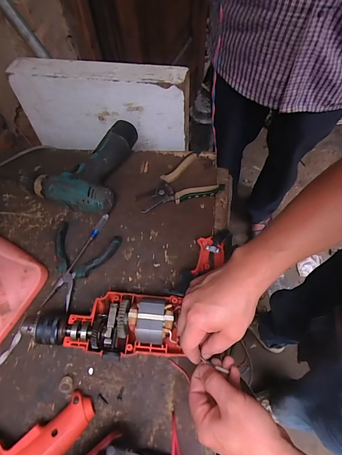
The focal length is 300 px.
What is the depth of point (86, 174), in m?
0.542
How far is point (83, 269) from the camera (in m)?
0.484
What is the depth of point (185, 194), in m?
0.547
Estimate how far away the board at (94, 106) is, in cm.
64.5
